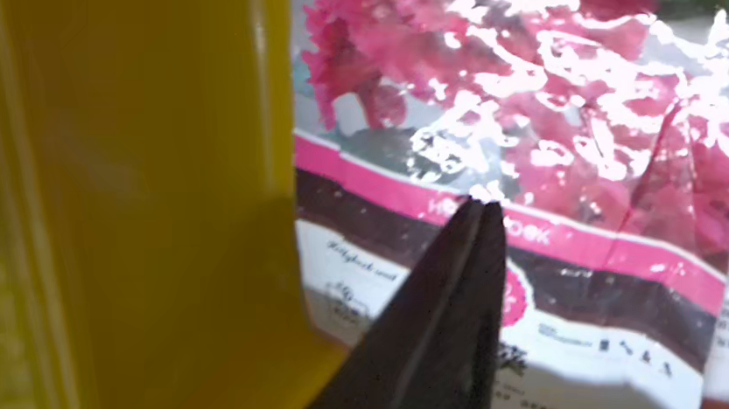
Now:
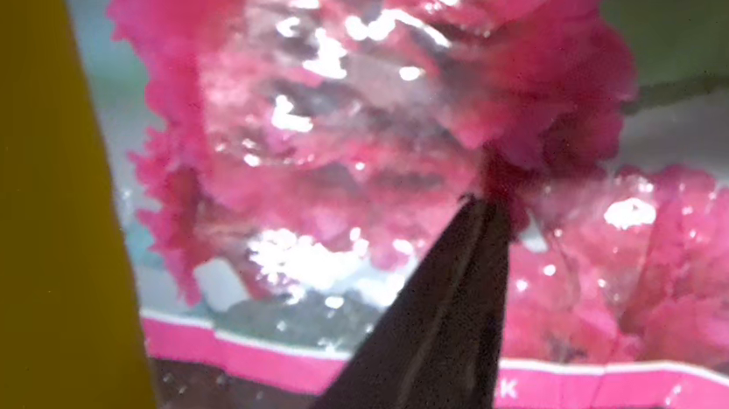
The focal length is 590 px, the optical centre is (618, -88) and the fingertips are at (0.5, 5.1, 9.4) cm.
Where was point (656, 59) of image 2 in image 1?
out of view
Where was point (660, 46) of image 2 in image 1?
out of view
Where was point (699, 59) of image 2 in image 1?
out of view
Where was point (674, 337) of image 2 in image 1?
[673, 219]
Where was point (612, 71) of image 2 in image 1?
out of view
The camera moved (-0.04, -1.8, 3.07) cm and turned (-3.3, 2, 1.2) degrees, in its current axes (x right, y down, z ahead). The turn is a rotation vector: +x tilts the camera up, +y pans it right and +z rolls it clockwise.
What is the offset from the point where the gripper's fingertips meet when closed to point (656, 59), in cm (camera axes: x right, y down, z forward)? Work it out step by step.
Same point in image 1: out of view, so can't triangulate
Estimated depth ≈ 9.1 cm
Right of the camera ≈ 0.6 cm
Down from the camera ≈ 2.1 cm
Offset = (right, down, depth) − fingertips = (0.6, 2.1, 9.1) − (0.5, 5.1, 9.4) = (0.1, -3.0, -0.3) cm
Would the fingertips close on that exact spot? no
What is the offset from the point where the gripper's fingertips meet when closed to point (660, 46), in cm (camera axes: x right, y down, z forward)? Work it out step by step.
Same point in image 1: out of view, so can't triangulate
Estimated depth ≈ 9.0 cm
Right of the camera ≈ 0.6 cm
Down from the camera ≈ 1.9 cm
Offset = (right, down, depth) − fingertips = (0.6, 1.9, 9.0) − (0.5, 5.1, 9.4) = (0.1, -3.2, -0.4) cm
Would the fingertips close on that exact spot? no
